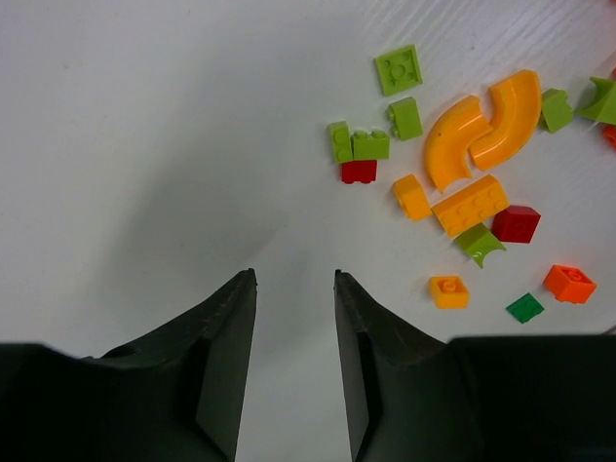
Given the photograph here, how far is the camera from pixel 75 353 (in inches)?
9.09

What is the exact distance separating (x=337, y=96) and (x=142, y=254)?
12.6cm

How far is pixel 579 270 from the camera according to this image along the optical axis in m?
0.209

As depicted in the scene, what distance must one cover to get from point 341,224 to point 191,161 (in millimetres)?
78

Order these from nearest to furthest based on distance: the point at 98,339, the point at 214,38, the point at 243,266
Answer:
the point at 214,38 < the point at 243,266 < the point at 98,339

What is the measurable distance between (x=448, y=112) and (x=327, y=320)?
12.9 cm

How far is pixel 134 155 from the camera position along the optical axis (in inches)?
6.77

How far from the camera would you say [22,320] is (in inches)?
8.55

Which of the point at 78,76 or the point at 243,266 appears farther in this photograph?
the point at 243,266

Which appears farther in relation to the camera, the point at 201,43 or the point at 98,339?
the point at 98,339

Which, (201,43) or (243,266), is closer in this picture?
(201,43)

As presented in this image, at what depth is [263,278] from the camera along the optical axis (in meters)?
0.207

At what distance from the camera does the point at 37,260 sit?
7.80 inches

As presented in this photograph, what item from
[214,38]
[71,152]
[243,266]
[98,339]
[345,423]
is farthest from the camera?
[345,423]

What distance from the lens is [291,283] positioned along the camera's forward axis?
209 mm

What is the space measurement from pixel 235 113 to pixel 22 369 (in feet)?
0.472

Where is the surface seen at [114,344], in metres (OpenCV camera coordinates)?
(-0.116, 0.068, 0.228)

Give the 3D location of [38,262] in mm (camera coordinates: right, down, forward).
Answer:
(-141, 17, 198)

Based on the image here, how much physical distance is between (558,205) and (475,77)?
0.082 m

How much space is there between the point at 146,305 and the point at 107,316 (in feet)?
0.082

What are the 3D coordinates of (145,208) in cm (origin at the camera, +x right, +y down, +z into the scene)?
(-7.9, -1.1, 18.5)

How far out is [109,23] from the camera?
146 millimetres

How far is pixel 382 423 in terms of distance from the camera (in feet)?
0.198
